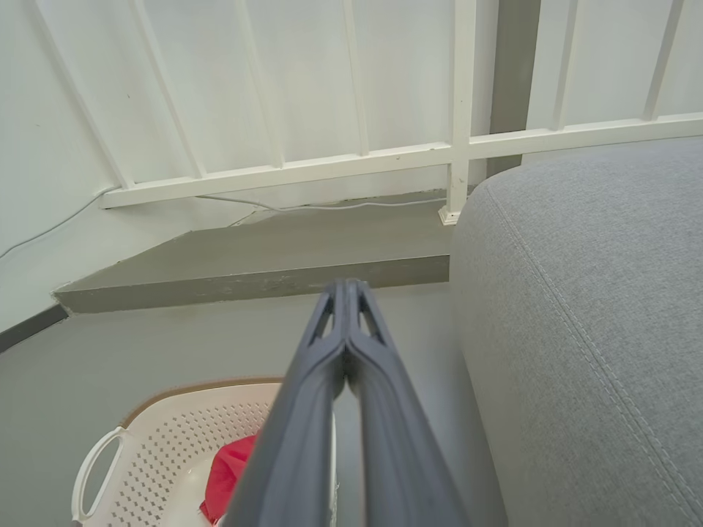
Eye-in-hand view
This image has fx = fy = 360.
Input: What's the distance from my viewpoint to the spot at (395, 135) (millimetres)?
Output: Around 1002 millimetres
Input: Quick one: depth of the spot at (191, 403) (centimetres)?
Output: Around 49.0 centimetres
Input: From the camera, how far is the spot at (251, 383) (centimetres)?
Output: Around 48.5 centimetres
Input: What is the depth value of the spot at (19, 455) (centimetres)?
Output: Around 57.3 centimetres
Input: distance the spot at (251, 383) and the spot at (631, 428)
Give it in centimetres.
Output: Around 41.3 centimetres
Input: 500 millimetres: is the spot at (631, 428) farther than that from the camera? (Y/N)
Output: N
